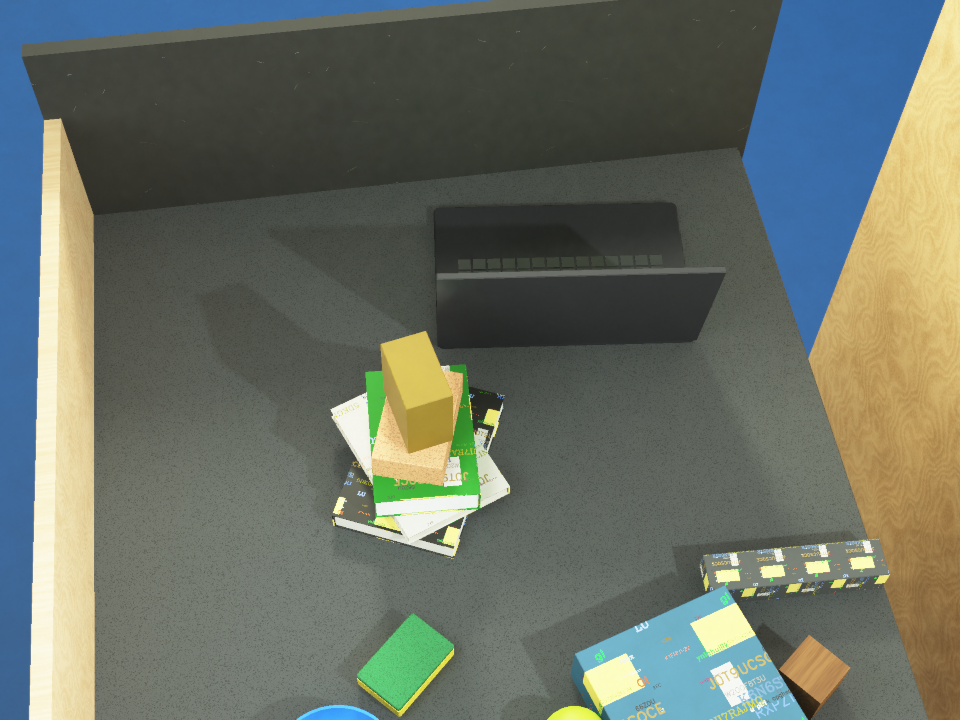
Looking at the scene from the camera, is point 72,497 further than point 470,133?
No

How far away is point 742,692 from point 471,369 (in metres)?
0.519

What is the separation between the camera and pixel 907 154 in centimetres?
195.8

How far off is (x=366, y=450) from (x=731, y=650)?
465 millimetres

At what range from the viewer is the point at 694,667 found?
145.7 cm

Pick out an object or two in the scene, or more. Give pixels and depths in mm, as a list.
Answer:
- cube [812, 675]: 1464 mm
- sponge [405, 664]: 1493 mm

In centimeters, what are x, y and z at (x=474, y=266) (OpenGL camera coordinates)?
(-0.7, 12.0, -180.0)

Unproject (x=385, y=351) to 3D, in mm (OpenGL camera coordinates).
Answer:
(-100, 9, -1487)

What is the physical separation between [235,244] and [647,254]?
1.757 feet

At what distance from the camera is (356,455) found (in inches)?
64.13

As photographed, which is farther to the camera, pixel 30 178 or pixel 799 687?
pixel 30 178

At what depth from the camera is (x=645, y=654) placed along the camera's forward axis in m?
1.464

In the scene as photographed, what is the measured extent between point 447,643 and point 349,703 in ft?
0.398

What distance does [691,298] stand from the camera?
162.7 cm

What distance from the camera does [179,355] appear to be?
173.4 centimetres

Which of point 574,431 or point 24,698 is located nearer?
point 574,431

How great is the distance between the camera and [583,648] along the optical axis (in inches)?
60.33

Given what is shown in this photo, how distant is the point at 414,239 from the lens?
1.839m
